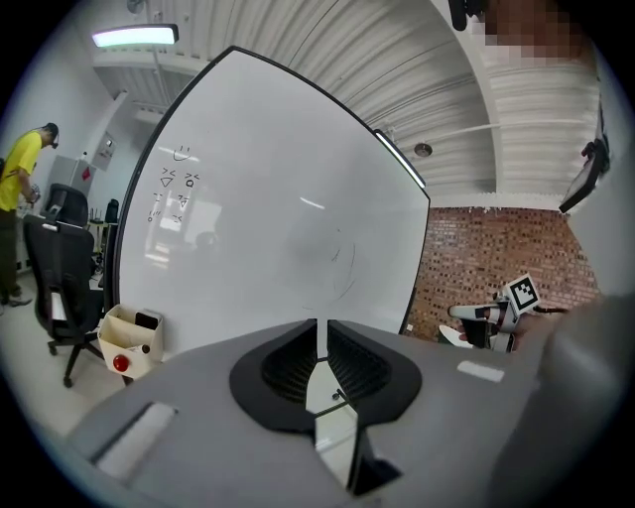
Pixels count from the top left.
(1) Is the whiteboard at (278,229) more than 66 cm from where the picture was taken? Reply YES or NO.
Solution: NO
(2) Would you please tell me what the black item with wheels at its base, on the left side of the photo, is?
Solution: An office chair.
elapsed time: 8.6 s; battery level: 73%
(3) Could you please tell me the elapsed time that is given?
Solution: 8.6 s
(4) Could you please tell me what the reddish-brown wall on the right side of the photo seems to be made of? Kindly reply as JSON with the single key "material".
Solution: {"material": "brick"}
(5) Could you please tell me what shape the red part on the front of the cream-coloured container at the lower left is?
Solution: The red part is round.
